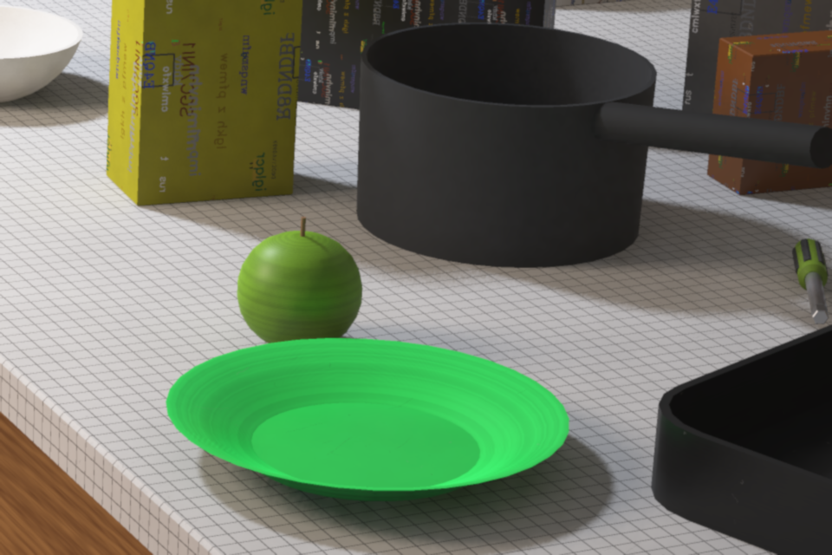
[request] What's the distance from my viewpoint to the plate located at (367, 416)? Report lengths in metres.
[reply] 1.73
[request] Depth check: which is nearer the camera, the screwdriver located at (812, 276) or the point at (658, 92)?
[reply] screwdriver located at (812, 276)
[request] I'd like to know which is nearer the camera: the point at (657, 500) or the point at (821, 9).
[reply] point at (657, 500)
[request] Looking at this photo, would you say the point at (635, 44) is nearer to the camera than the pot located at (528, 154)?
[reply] no
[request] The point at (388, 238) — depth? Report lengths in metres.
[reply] 1.99
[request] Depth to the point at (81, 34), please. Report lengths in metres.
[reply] 2.21
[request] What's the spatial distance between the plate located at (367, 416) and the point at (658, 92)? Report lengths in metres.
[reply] 0.64
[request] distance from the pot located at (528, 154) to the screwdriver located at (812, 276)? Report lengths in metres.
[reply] 0.17
